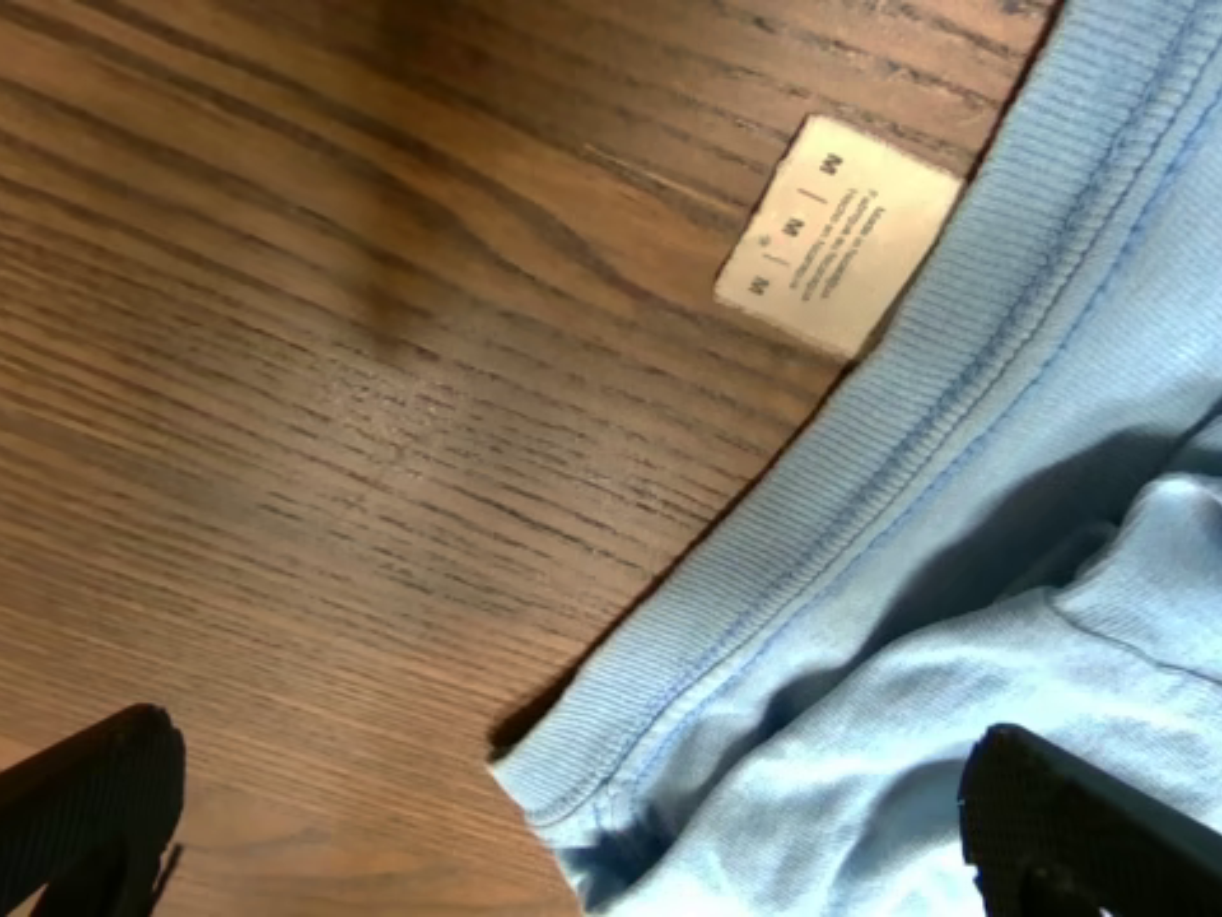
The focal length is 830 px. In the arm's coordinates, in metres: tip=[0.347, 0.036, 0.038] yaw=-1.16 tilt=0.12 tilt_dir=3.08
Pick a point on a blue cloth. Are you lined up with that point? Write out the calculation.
Blue cloth: pixel (1060, 538)
Where the gripper would land: (590, 510)
Error right in the image ≈ 0.077 m
Error up in the image ≈ -0.002 m
Image right, in the arm's axes = (cos(yaw), sin(yaw)) = (cos(-1.16), sin(-1.16)) = (0.399, -0.917)
Image up, in the arm's axes = (-sin(yaw), cos(yaw)) = (0.917, 0.399)
Move = error right * image right + error up * image up = 0.077 * (0.399, -0.917) + (-0.002) * (0.917, 0.399) = (0.029, -0.071) m
New position = tip + move = (0.347, 0.036) + (0.029, -0.071) = (0.376, -0.035) m
Length of the move = sqrt(0.029^2 + (-0.071)^2) = 0.077 m
Lined up (within 0.02 m)? 0.077 >= 0.02, so no
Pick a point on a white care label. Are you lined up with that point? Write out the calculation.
White care label: pixel (856, 205)
Where the gripper would land: (590, 510)
Error right in the image ≈ 0.034 m
Error up in the image ≈ 0.051 m
Image right, in the arm's axes = (cos(yaw), sin(yaw)) = (cos(-1.16), sin(-1.16)) = (0.399, -0.917)
Image up, in the arm's axes = (-sin(yaw), cos(yaw)) = (0.917, 0.399)
Move = error right * image right + error up * image up = 0.034 * (0.399, -0.917) + 0.051 * (0.917, 0.399) = (0.060, -0.011) m
New position = tip + move = (0.347, 0.036) + (0.060, -0.011) = (0.407, 0.025) m
Length of the move = sqrt(0.060^2 + (-0.011)^2) = 0.061 m
Lined up (within 0.02 m)? 0.061 >= 0.02, so no
